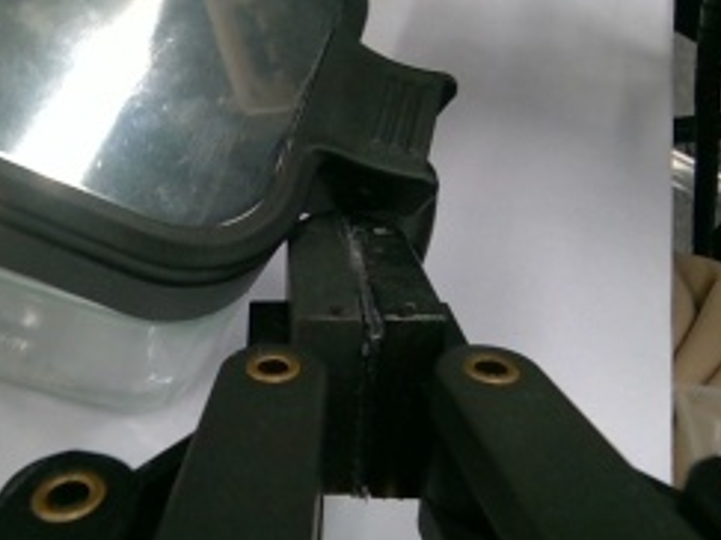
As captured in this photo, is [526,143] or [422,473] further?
[526,143]

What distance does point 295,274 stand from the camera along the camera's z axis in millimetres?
90

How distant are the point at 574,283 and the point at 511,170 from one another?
1.70 inches

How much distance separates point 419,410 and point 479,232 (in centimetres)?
13.3

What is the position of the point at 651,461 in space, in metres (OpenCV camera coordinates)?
(0.084, 0.056, 0.202)

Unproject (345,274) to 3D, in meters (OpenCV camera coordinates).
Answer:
(-0.002, 0.001, 0.092)

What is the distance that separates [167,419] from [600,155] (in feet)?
0.602

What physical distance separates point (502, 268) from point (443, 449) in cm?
13.6

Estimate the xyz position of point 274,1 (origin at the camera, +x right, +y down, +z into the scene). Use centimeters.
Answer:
(-1.5, -4.8, 11.2)

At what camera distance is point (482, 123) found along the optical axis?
0.234 meters

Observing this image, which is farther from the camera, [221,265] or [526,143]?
[526,143]

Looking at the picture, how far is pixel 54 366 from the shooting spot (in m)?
0.125

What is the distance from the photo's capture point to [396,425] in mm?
86

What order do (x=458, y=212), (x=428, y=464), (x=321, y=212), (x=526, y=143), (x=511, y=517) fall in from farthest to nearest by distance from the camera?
(x=526, y=143)
(x=458, y=212)
(x=321, y=212)
(x=428, y=464)
(x=511, y=517)

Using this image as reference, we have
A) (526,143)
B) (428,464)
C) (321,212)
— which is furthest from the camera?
(526,143)

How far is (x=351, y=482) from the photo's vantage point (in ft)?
0.286

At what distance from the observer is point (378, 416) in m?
0.085

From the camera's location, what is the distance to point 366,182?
102 mm

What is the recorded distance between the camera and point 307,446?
0.206 ft

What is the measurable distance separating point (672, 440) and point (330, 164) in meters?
0.164

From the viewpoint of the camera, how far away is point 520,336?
7.93 inches
